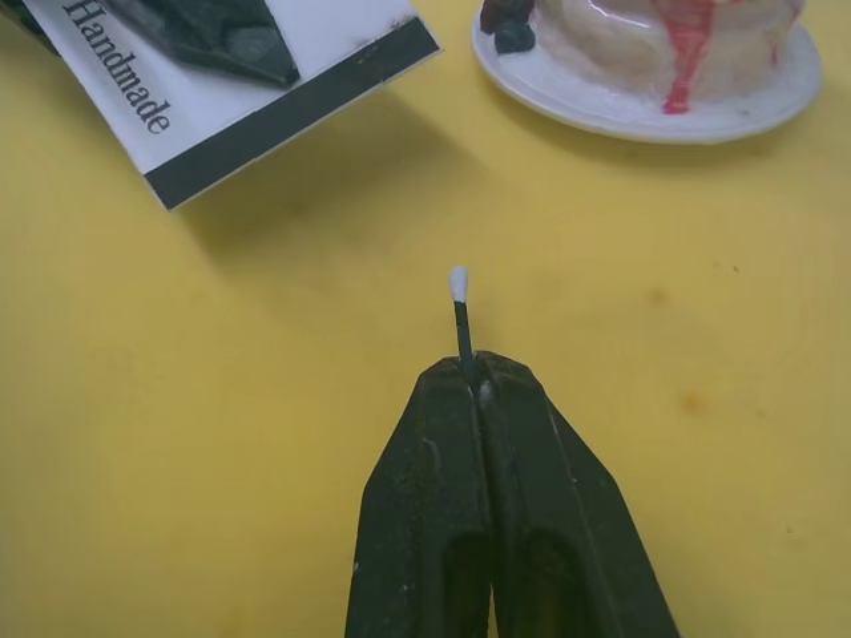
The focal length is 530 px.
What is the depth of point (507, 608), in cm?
6.4
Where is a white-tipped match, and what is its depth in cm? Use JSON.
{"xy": [456, 282], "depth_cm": 13.5}
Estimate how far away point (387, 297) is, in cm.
13.9
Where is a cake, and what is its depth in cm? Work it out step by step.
Position in the image: (681, 53)
Edges: (551, 57), (782, 57)
Span in the image = 782 - 551 = 231 px
Actual span ≈ 7.1 cm
Depth = focal length · actual span / span in the image = 530 · 7.1 / 231 = 16.3 cm
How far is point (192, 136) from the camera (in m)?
0.130
